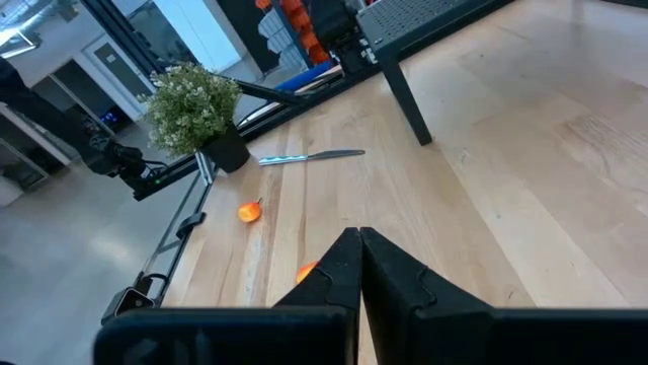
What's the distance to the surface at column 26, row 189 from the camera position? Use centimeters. Approx. 476.7 cm
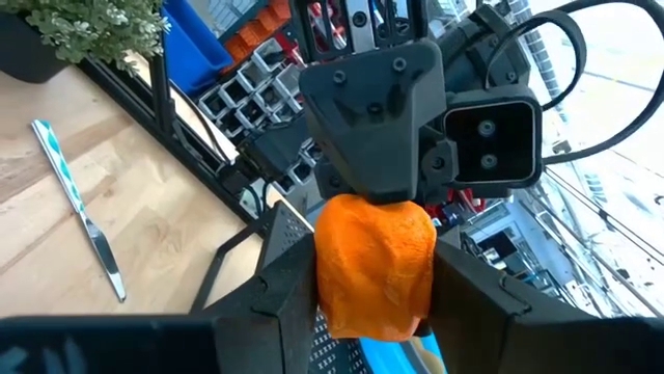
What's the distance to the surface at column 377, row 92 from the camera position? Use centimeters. Approx. 13.7 cm
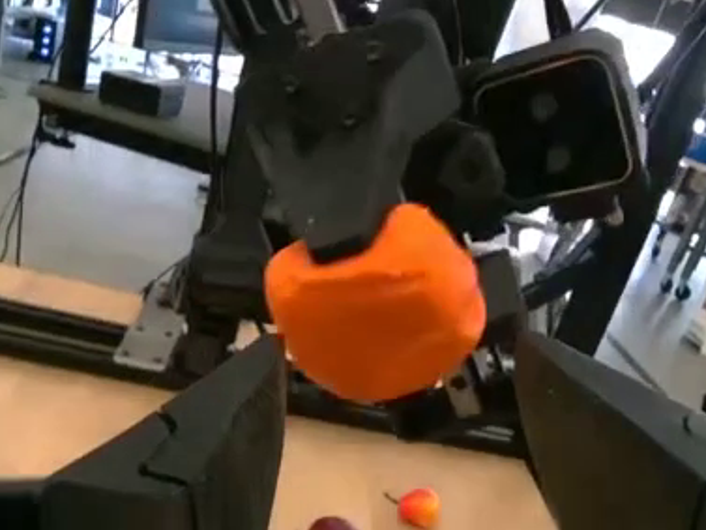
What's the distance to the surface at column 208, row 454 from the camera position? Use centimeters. Approx. 6.5 cm
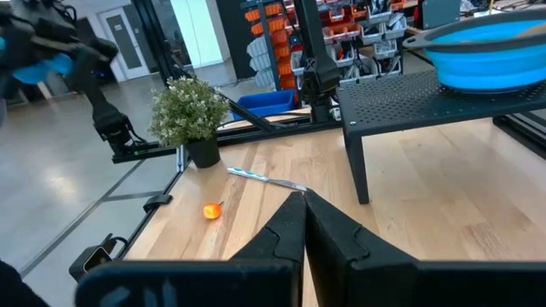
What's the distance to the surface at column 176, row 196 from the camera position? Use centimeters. Approx. 60.9 cm
